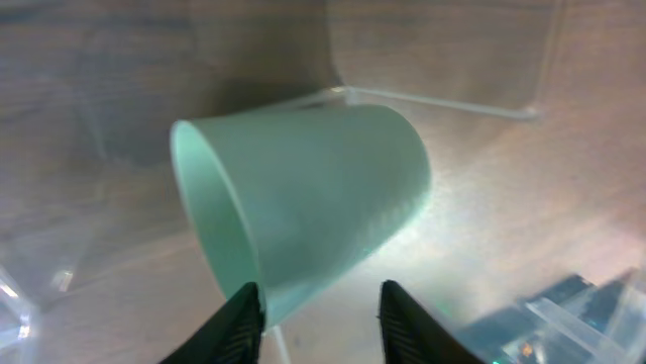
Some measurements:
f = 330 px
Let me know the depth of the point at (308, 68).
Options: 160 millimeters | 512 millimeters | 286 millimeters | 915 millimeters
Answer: 160 millimeters
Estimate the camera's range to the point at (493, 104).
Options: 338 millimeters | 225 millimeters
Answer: 225 millimeters
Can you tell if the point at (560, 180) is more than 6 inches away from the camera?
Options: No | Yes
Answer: Yes
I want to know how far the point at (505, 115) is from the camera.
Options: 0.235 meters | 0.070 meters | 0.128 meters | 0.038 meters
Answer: 0.235 meters
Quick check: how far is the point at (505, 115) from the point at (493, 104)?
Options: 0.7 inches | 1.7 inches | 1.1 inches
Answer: 0.7 inches
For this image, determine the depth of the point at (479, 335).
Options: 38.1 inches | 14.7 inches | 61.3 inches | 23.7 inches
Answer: 14.7 inches
